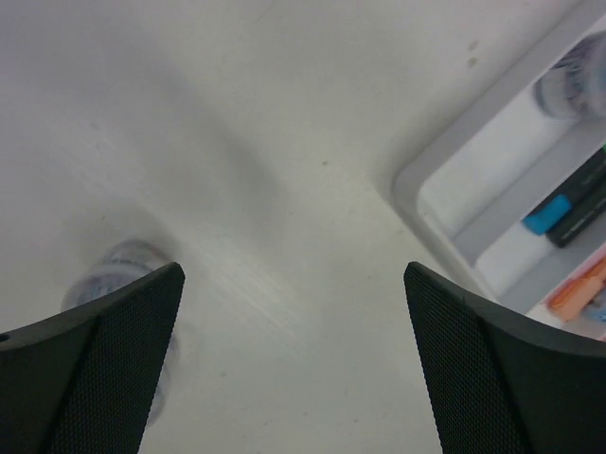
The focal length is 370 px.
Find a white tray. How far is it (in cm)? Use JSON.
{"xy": [466, 194], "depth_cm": 29.1}
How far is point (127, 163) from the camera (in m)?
0.241
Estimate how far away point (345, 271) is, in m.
0.293
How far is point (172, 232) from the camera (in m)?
0.259
